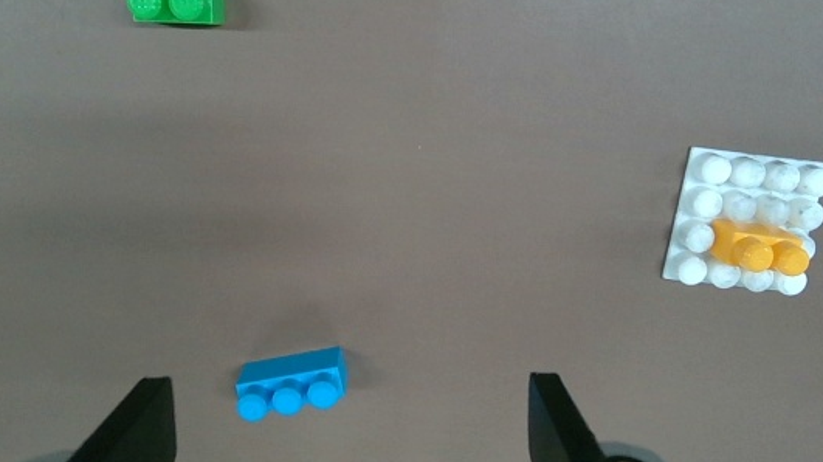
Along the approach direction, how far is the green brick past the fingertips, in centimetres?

30.1

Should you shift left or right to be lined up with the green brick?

left

